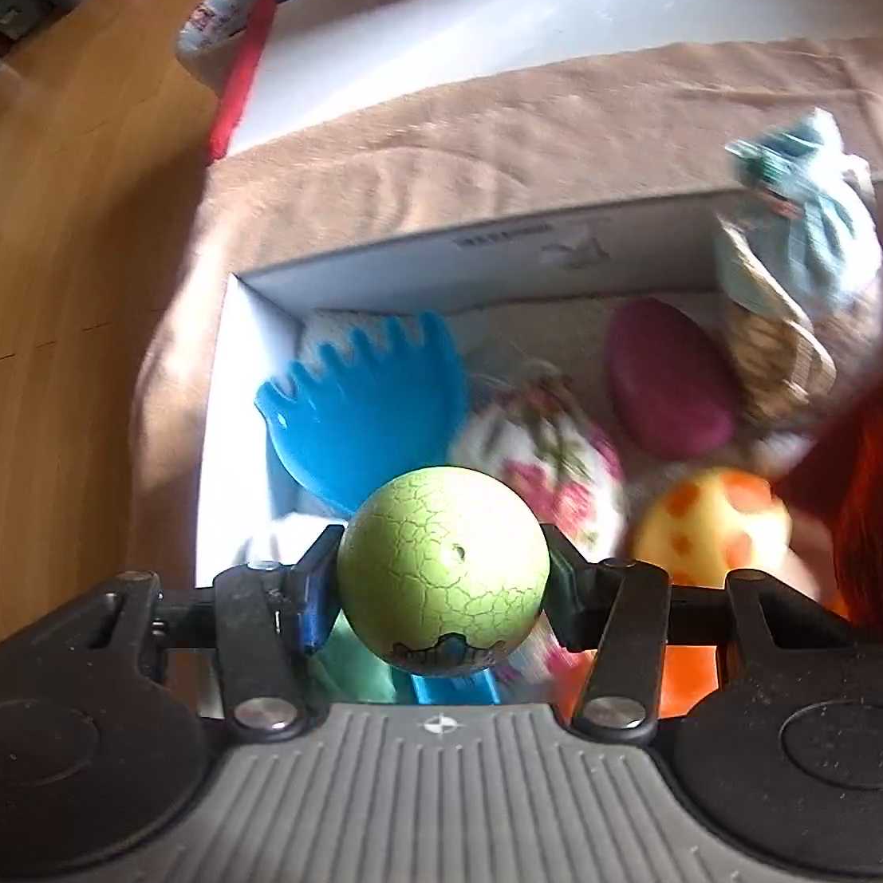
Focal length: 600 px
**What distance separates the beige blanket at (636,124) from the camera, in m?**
0.314

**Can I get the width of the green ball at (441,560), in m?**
0.041

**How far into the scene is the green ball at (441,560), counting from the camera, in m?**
0.103

